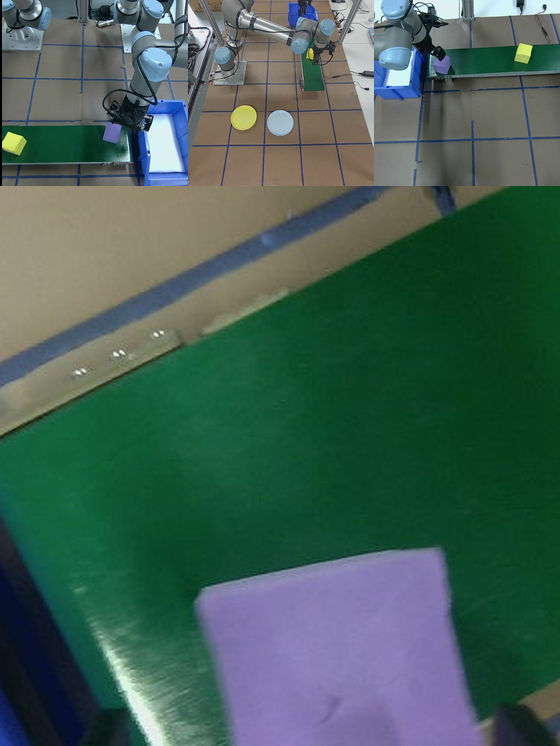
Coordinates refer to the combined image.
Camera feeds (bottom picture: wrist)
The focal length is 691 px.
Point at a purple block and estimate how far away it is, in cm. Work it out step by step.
Location: (348, 701)
Edge pixels: (230, 723), (463, 673)
Size in pixels = √((463 − 230)² + (723 − 673)²) = 238 px
Real size ≈ 7.5 cm
Distance from the camera = focal length × real size ÷ size in pixels = 691 × 7.5 ÷ 238 = 21.8 cm
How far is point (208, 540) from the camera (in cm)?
21.8
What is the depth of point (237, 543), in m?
0.218
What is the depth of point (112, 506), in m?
0.217
